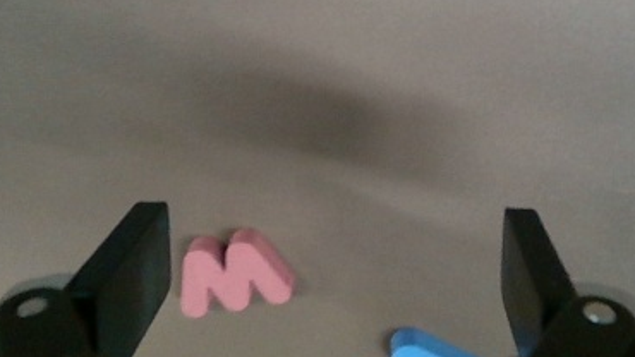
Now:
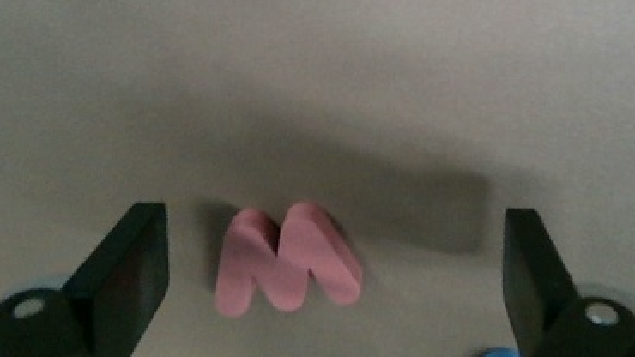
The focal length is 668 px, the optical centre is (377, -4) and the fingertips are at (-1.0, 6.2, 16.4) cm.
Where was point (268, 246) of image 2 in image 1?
[218, 264]
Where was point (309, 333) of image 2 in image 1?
[253, 327]
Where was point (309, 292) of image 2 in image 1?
[252, 296]
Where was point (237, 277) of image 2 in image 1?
[196, 287]
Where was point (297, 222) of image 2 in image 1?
[240, 245]
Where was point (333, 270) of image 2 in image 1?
[269, 279]
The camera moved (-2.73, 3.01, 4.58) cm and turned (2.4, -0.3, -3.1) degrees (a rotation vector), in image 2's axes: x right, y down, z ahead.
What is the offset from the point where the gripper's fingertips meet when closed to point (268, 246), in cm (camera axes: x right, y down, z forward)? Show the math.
Match in image 1: (218, 264)
Lens distortion: small
With the camera's turn undone = (218, 264) rotated by (-2.4, 0.3, 3.1) degrees = (204, 288)
Parallax in x = 204 − 268 = -64 px
Pixels from centre = 204 − 377 = -173 px
Depth = (focal length × move right − pixels from centre × move ahead) ÷ parallax = (668 × (-2.73) − (-173) × 4.58) ÷ (-64) = (-1823.64 − (-792.34)) ÷ (-64) = -1031.3 ÷ (-64) = 16.1 cm
Right of the camera = (x − centre x) × depth ÷ focal length = (268 − 377) × 16.1 ÷ 668 = -2.6 cm
Down from the camera = (y − centre y) × depth ÷ focal length = (246 − (-4)) × 16.1 ÷ 668 = 6.0 cm
Offset = (right, down, depth) − fingertips = (-2.6, 6.0, 16.1) − (-1.0, 6.2, 16.4) = (-1.6, -0.2, -0.3) cm
Between the fingers? yes
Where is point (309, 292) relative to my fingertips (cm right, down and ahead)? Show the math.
Match in image 1: (252, 296)
Lens distortion: small
With the camera's turn undone = (252, 296) rotated by (-2.4, 0.3, 3.1) degrees = (236, 323)
Parallax in x = 236 − 309 = -73 px
Pixels from centre = 236 − 377 = -141 px
Depth = (focal length × move right − pixels from centre × move ahead) ÷ parallax = (668 × (-2.73) − (-141) × 4.58) ÷ (-73) = (-1823.64 − (-645.78)) ÷ (-73) = -1177.86 ÷ (-73) = 16.1 cm
Right of the camera = (x − centre x) × depth ÷ focal length = (309 − 377) × 16.1 ÷ 668 = -1.6 cm
Down from the camera = (y − centre y) × depth ÷ focal length = (292 − (-4)) × 16.1 ÷ 668 = 7.1 cm
Offset = (right, down, depth) − fingertips = (-1.6, 7.1, 16.1) − (-1.0, 6.2, 16.4) = (-0.6, 0.9, -0.3) cm
Between the fingers? yes
